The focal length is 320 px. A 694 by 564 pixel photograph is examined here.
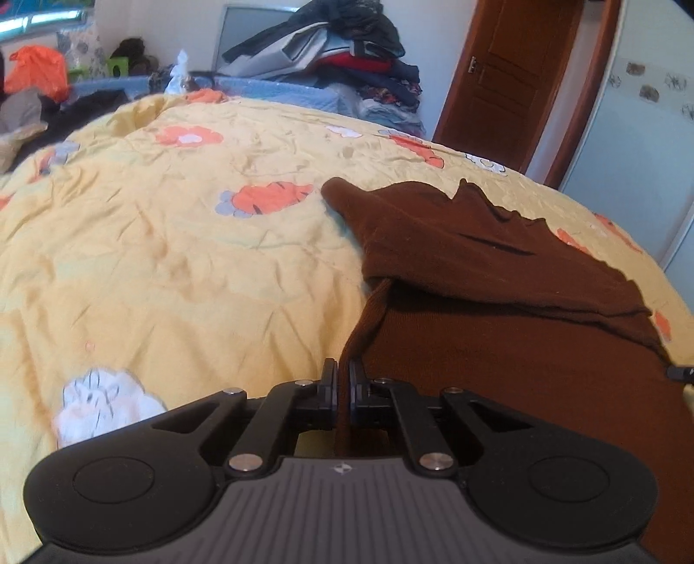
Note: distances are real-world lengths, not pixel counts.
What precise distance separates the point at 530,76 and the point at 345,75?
156.9 cm

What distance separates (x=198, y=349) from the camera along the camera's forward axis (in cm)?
14.7

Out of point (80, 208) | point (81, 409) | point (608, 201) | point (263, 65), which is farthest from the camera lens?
point (263, 65)

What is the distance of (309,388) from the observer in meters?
0.102

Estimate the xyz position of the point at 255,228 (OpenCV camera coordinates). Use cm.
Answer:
(-6.5, -4.5, 23.4)

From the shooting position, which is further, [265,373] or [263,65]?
[263,65]

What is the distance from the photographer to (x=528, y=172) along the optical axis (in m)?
2.323

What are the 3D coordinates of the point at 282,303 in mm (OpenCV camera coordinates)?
(-35, 8, 185)

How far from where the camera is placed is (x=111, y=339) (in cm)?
13.4

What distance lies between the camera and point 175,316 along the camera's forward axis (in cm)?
15.7

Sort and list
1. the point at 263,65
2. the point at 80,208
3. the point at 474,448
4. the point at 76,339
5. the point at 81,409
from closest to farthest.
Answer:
the point at 474,448, the point at 81,409, the point at 76,339, the point at 80,208, the point at 263,65

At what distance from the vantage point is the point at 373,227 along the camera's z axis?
22.3 centimetres

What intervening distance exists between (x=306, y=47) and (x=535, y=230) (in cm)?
164.8

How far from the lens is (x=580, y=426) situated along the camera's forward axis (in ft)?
0.508

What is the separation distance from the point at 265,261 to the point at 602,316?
31.7 centimetres

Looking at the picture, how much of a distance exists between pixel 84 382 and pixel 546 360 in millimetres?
279

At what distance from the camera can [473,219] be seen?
1.097 ft

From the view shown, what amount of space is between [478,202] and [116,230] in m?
0.376

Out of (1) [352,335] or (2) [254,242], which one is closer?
(1) [352,335]

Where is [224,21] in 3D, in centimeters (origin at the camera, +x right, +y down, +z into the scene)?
(-86.9, -196.9, 166.9)

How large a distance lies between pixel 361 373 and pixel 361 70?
1.957 m

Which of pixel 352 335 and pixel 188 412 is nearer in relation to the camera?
pixel 188 412

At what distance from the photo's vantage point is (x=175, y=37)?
1.711m
